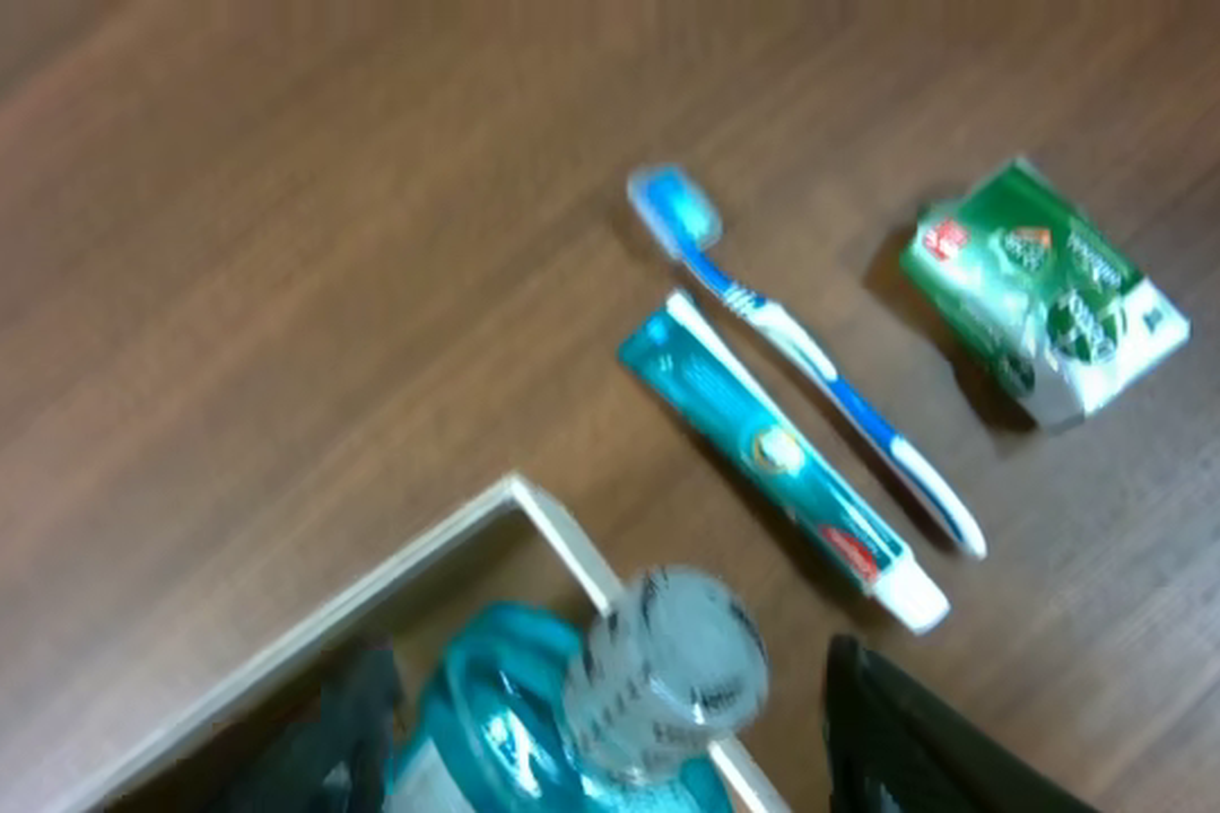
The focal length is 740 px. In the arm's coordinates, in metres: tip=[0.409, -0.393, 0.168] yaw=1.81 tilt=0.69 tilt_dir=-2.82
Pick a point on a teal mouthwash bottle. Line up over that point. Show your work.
Teal mouthwash bottle: at (509, 712)
Spot straight below the gripper: (618, 645)
Error right in the picture ≈ -0.026 m
Error up in the picture ≈ -0.017 m
Picture right, in the arm's axes = (cos(yaw), sin(yaw)) = (cos(1.81), sin(1.81)) = (-0.237, 0.972)
Picture up, in the arm's axes = (-sin(yaw), cos(yaw)) = (-0.972, -0.237)
Move = error right × picture right + error up × picture up = -0.026 × (-0.237, 0.972) + (-0.017) × (-0.972, -0.237) = (0.023, -0.021) m
Target = tip + move = (0.409, -0.393) + (0.023, -0.021) = (0.432, -0.414) m
Distance to move = √(0.023² + (-0.021)²) = 0.031 m
Lined up already (within 0.02 m)? 0.031 ≥ 0.02, so no
